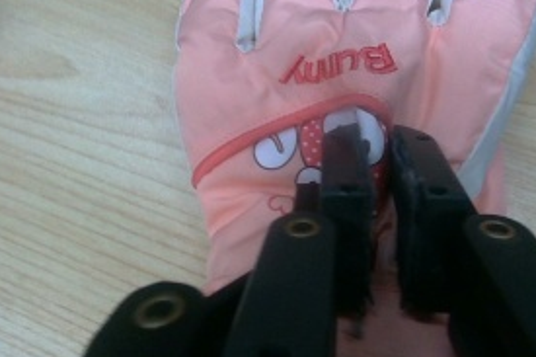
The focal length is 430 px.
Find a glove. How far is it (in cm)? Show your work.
Pixel: (328, 41)
Endpoints: (178, 100), (515, 100)
Size in the image = 515 - 178 = 337 px
Physical size: about 8.8 cm
Distance = focal length * physical size / size in the image = 430 * 8.8 / 337 = 11.2 cm
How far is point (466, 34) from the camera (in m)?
0.116
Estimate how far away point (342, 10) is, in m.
0.112
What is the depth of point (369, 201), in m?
0.076
